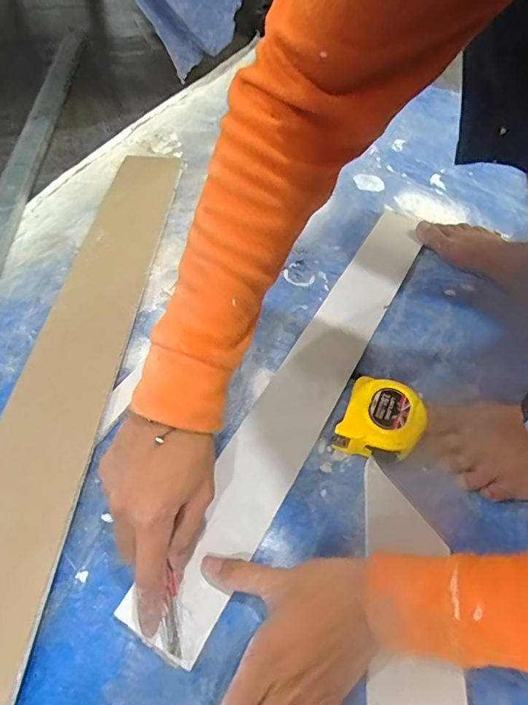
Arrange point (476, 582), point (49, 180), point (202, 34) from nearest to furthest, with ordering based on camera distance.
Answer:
point (476, 582)
point (49, 180)
point (202, 34)

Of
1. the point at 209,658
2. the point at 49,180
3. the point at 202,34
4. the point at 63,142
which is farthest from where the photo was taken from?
the point at 202,34

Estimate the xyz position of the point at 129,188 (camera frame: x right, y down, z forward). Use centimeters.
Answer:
(-20.4, -25.0, 66.4)

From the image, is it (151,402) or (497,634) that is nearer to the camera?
(497,634)

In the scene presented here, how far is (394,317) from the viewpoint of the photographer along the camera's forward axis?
0.55 metres

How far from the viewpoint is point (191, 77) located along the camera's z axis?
2.903 ft

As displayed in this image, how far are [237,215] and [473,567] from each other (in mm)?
282

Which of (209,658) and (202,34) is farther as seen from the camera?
(202,34)

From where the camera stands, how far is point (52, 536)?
0.37m

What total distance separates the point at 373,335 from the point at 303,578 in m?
0.29

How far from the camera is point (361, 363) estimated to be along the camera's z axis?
0.50 meters

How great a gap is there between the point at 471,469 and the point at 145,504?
30.7 centimetres

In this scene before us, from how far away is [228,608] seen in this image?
1.148ft

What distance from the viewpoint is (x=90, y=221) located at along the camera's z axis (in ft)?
2.08

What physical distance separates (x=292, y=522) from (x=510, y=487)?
8.10 inches

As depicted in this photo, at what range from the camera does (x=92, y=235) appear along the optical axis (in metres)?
0.59

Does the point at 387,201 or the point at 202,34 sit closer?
the point at 387,201

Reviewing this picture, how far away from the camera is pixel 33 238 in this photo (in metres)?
0.60

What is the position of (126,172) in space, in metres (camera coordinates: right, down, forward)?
(-0.220, -0.289, 0.701)

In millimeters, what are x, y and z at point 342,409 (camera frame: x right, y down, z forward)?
(82, 60, 456)

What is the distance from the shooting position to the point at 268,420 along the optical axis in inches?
17.47

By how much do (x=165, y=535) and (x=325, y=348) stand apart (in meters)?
0.27

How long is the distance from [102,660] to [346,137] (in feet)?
1.43
